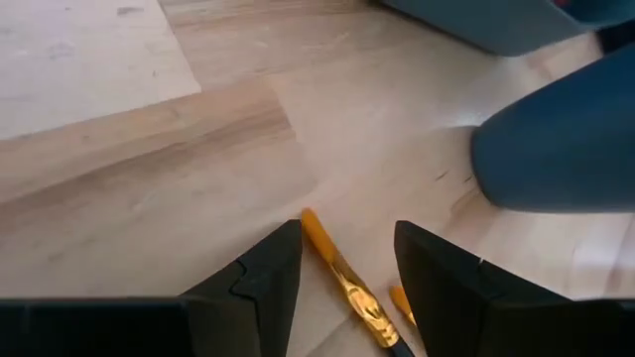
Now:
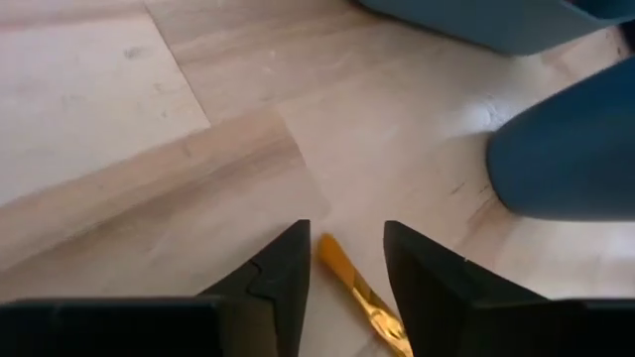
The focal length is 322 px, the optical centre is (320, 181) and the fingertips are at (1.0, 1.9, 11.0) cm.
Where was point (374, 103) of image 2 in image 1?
[366, 87]
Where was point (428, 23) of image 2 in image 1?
[421, 15]
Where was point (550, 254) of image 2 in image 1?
[529, 246]
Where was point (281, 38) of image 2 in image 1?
[276, 13]
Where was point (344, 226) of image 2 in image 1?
[329, 203]
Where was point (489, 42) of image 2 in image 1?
[480, 40]
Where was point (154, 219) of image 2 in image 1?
[140, 176]
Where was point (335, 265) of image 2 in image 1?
[315, 239]
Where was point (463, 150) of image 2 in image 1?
[448, 141]
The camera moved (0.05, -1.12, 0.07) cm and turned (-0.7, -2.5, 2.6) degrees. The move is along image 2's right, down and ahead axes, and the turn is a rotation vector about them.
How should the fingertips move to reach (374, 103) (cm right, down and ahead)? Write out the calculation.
In image 1: (366, 87)
Lens distortion: small
Without the rotation = (366, 87) rotated by (0.7, 2.5, -2.6) degrees = (376, 80)
Shift in y = 80 - 103 = -23 px
Pixels from centre = 80 - 181 = -101 px
Depth = (focal length × move down - pixels from centre × move ahead) / shift = (322 × (-1.12) - (-101) × 0.07) / (-23) = (-360.64 - (-7.07)) / (-23) = -353.57 / (-23) = 15.4 cm
Right of the camera = (x - centre x) × depth / focal length = (374 - 320) × 15.4 / 322 = 2.6 cm
Down from the camera = (y - centre y) × depth / focal length = (103 - 181) × 15.4 / 322 = -3.7 cm
From the fingertips = (right, down, depth) - fingertips = (2.6, -3.7, 15.4) - (1.0, 1.9, 11.0) = (1.6, -5.6, 4.4) cm
Between the fingers? no
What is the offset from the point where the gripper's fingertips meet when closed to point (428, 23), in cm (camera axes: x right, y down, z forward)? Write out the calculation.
In image 1: (421, 15)
Lens distortion: small
Without the rotation = (421, 15) rotated by (0.7, 2.5, -2.6) degrees = (429, 3)
Shift in y = 3 - 23 = -20 px
Pixels from centre = 3 - 181 = -178 px
Depth = (focal length × move down - pixels from centre × move ahead) / shift = (322 × (-1.12) - (-178) × 0.07) / (-20) = (-360.64 - (-12.46)) / (-20) = -348.18 / (-20) = 17.4 cm
Right of the camera = (x - centre x) × depth / focal length = (428 - 320) × 17.4 / 322 = 5.8 cm
Down from the camera = (y - centre y) × depth / focal length = (23 - 181) × 17.4 / 322 = -8.5 cm
From the fingertips = (right, down, depth) - fingertips = (5.8, -8.5, 17.4) - (1.0, 1.9, 11.0) = (4.8, -10.4, 6.4) cm
Between the fingers? no
